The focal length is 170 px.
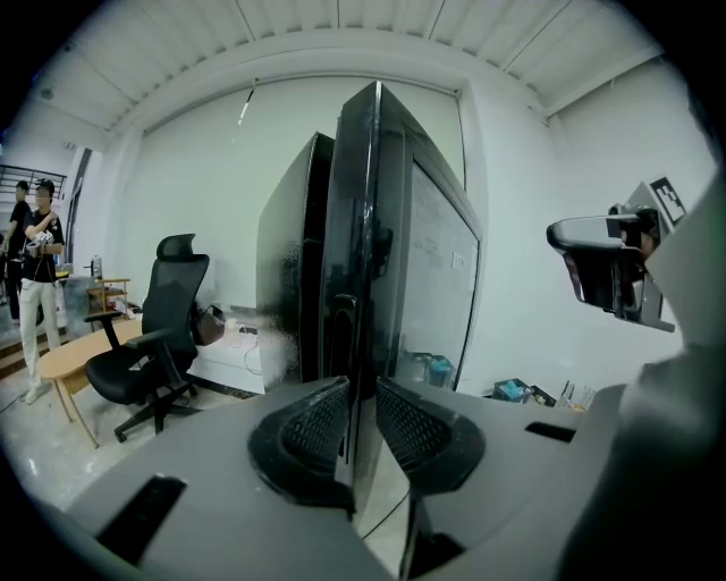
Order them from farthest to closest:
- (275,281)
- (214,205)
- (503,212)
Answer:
(214,205)
(503,212)
(275,281)

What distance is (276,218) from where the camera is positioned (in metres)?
0.186

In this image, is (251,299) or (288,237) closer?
(288,237)

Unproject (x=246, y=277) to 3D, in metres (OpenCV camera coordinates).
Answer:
(-0.782, -0.093, 1.028)

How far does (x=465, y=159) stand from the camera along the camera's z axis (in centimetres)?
97.1

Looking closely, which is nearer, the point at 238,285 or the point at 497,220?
the point at 497,220

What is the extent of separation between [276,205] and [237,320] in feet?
3.812

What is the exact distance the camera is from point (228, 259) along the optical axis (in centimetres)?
100.4

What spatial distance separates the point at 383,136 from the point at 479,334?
3.735 ft

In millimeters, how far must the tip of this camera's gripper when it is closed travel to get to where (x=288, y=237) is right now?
132

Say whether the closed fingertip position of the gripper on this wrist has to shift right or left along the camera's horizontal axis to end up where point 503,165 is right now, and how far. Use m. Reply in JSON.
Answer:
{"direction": "right", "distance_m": 0.934}

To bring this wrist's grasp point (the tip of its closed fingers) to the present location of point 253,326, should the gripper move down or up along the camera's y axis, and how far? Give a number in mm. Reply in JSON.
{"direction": "down", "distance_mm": 184}

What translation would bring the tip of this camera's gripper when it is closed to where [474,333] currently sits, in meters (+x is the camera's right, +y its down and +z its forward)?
(0.670, 0.200, 0.800)

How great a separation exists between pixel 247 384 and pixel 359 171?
4.223ft

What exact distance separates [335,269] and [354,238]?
0.022 meters

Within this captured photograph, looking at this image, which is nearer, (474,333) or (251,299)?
(474,333)

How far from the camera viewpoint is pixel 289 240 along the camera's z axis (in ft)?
0.470

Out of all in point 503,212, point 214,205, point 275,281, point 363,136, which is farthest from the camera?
point 214,205

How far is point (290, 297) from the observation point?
0.142 meters

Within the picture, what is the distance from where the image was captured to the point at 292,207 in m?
0.142

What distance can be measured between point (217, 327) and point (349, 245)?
1.284 m

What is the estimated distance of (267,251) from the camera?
229 mm

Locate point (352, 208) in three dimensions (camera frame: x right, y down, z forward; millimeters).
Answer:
(-6, -51, 98)

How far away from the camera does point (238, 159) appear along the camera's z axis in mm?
900

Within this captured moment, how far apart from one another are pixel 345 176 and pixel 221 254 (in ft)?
4.406

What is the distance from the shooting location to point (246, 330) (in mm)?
974

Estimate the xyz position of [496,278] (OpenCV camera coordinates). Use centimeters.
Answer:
(80.5, -7.6, 87.5)
